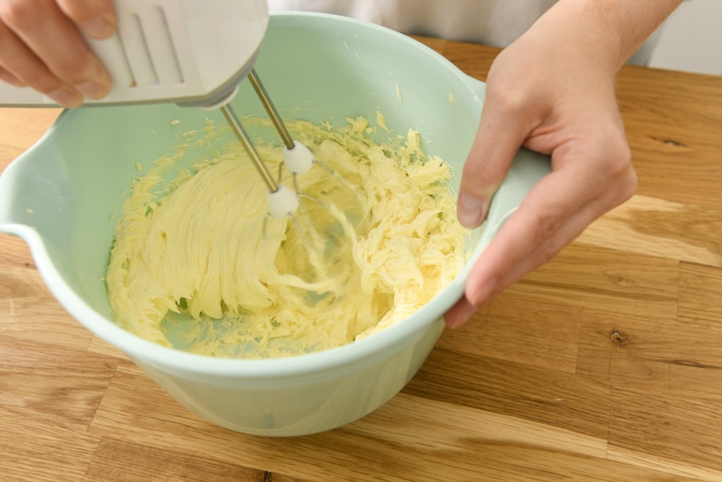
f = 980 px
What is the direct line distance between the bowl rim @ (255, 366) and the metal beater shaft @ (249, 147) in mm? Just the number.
142
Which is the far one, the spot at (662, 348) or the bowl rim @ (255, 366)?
spot at (662, 348)
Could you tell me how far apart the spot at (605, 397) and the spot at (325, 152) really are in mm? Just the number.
251
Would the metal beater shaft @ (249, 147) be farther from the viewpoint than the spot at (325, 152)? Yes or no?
no
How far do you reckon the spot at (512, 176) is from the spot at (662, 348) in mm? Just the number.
170
